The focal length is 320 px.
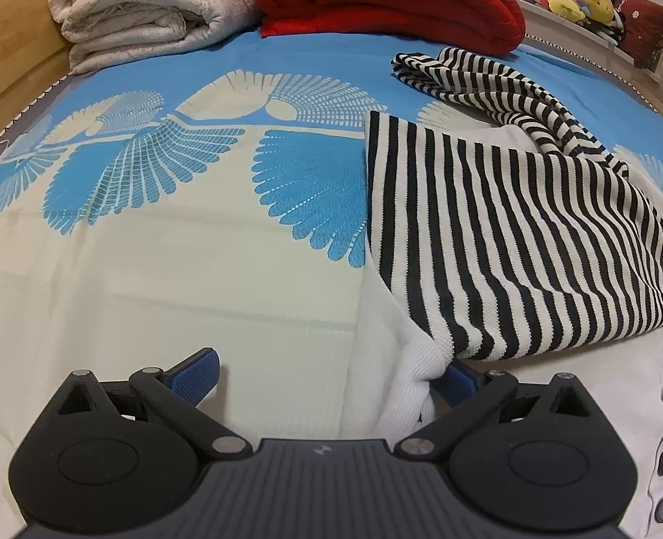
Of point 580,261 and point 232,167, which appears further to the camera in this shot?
point 232,167

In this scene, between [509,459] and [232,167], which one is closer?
[509,459]

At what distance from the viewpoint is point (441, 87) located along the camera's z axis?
34.4 cm

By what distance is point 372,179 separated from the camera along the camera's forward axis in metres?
0.214

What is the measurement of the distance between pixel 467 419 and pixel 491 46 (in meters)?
0.744

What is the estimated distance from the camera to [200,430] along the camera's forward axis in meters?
0.063

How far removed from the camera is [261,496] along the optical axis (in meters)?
0.044

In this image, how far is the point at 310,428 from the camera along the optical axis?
14.4 cm

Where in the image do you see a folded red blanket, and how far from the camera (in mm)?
[390,16], 491 mm

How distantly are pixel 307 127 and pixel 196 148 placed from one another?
11.2cm

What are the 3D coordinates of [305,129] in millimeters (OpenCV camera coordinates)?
(-25, -138, 296)

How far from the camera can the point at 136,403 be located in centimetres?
7.7

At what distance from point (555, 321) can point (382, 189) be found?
0.137 metres

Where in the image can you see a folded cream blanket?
(148, 19)

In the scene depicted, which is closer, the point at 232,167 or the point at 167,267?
the point at 167,267

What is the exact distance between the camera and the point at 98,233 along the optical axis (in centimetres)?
21.6

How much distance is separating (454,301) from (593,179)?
0.175 meters

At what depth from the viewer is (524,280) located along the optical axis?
168 mm

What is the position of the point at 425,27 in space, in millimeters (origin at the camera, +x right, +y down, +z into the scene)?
(194, -496, 502)
